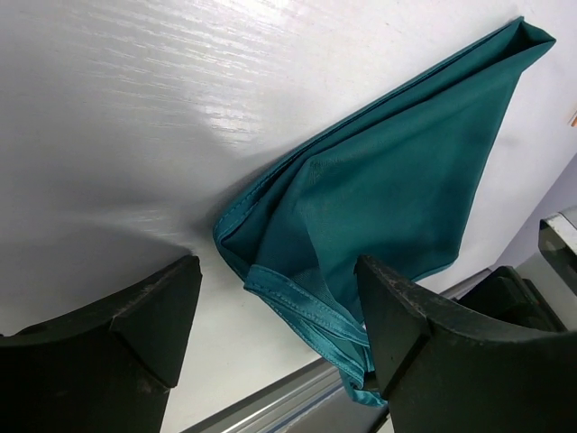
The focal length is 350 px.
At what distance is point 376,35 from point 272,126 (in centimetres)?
5.9

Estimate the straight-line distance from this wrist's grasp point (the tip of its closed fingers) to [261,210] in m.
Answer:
0.022

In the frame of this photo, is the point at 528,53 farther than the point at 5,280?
Yes

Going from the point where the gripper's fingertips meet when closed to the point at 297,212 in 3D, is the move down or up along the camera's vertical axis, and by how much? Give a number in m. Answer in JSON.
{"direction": "up", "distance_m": 0.020}

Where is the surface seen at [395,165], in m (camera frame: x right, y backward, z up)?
(0.061, -0.206, 0.033)

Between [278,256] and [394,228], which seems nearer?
[278,256]

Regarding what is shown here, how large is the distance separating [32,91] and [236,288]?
12.5cm

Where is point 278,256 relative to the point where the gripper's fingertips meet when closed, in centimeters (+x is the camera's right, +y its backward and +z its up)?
(0.1, 0.4, 0.2)

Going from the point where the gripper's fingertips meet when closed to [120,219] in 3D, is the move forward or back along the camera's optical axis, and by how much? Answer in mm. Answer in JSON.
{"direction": "back", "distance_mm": 32}

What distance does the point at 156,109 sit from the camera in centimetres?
10.4

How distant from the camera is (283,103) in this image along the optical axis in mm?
134

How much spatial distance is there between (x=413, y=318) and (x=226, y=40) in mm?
95

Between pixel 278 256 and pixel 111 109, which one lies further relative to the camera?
pixel 278 256

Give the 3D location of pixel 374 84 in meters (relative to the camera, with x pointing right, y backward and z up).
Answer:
(0.038, -0.162, 0.063)

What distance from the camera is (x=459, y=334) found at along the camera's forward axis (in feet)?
0.210

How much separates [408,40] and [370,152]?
53mm

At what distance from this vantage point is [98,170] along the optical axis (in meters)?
0.103

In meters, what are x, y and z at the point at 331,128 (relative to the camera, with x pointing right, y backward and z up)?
(0.018, -0.159, 0.042)

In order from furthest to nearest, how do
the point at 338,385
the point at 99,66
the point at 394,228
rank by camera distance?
the point at 338,385
the point at 394,228
the point at 99,66

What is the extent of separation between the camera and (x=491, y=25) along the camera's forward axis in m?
0.199

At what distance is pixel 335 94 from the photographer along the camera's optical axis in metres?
0.149

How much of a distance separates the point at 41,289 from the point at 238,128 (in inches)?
3.31

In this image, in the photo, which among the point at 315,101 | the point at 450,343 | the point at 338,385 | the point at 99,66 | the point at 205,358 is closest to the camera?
the point at 450,343

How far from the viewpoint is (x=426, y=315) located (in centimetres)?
8.2

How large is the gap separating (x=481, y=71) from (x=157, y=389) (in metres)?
0.229

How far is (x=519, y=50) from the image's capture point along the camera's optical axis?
0.222m

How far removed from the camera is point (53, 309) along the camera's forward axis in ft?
0.393
